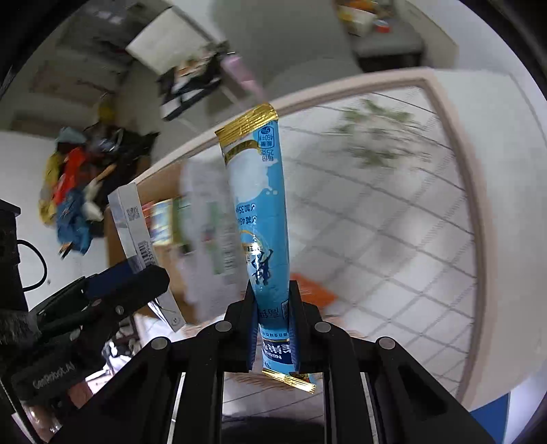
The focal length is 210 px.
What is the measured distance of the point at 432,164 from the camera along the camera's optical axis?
0.760ft

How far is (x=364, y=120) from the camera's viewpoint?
0.906 ft

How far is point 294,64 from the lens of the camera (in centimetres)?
60.7

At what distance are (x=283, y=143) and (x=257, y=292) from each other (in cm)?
29.6

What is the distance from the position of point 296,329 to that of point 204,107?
69.10 inches

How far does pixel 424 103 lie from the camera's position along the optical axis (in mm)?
229

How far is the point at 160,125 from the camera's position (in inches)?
65.00

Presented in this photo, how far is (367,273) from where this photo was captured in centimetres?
27.2

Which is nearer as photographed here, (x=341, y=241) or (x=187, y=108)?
(x=341, y=241)

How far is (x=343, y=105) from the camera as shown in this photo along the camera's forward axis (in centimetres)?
29.1

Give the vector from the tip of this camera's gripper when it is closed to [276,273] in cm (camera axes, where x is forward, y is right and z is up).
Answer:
(-3.2, 0.1, 1.7)

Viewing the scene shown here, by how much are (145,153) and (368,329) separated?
82.41 inches

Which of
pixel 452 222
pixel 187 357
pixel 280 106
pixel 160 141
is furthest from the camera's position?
pixel 160 141

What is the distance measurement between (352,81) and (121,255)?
0.638 metres

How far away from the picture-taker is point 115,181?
140.1cm

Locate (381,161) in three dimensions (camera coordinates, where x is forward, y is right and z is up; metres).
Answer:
(0.267, 0.161, 0.103)

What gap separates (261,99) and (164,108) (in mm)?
583

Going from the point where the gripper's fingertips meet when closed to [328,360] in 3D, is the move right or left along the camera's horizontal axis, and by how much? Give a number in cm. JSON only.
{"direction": "right", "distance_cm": 1.8}

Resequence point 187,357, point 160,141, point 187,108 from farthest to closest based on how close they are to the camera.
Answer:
point 160,141 > point 187,108 > point 187,357

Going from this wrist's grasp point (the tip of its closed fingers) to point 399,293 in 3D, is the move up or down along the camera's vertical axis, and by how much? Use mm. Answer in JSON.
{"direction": "down", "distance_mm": 51}

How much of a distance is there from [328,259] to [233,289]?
0.522 feet

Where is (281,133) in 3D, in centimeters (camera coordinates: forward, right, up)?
(33.8, 1.6, 17.0)

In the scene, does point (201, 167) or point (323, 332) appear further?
point (201, 167)

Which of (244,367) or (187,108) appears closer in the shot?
(244,367)

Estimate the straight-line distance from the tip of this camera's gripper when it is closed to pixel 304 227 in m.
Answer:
0.196

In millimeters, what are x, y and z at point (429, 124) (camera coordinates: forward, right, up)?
(229, 248, 168)

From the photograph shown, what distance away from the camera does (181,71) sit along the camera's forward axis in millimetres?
891
